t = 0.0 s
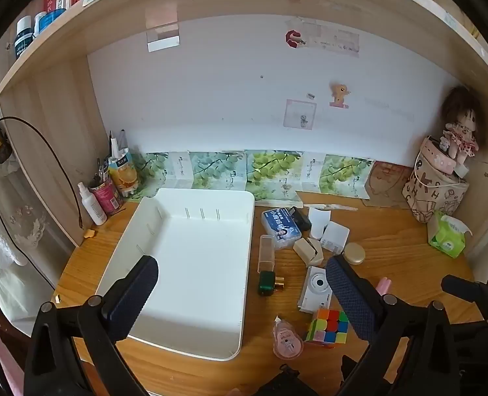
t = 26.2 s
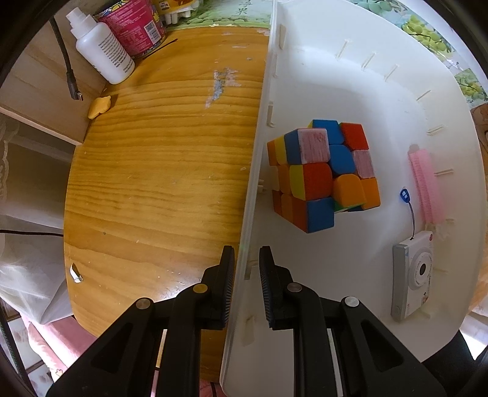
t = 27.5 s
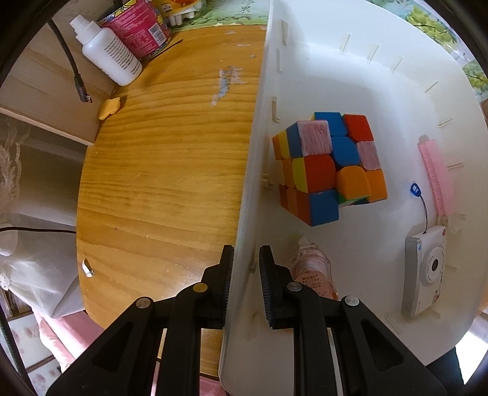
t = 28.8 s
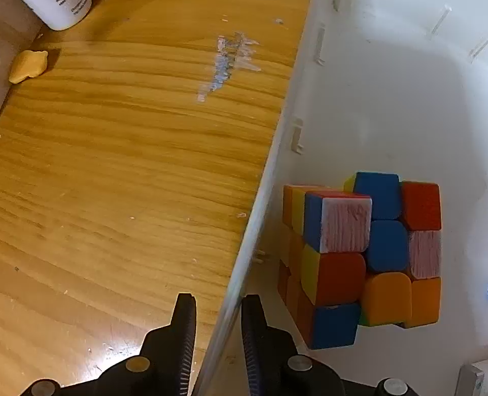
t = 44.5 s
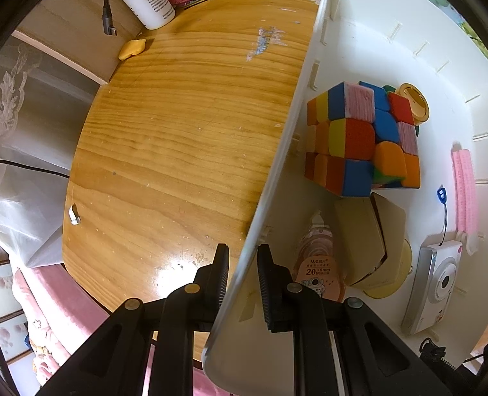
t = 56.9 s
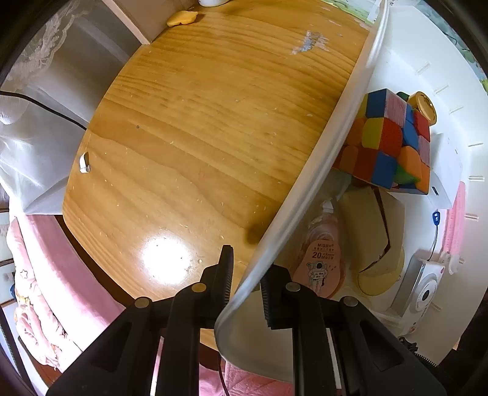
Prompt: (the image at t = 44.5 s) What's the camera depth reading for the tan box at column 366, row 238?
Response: 13.7 cm.

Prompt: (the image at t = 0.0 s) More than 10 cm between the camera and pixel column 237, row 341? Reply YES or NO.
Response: YES.

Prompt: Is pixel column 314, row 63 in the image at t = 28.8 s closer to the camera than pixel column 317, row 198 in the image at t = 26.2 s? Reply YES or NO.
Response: NO.

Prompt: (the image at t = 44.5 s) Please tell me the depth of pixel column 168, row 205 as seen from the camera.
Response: 21.3 cm.

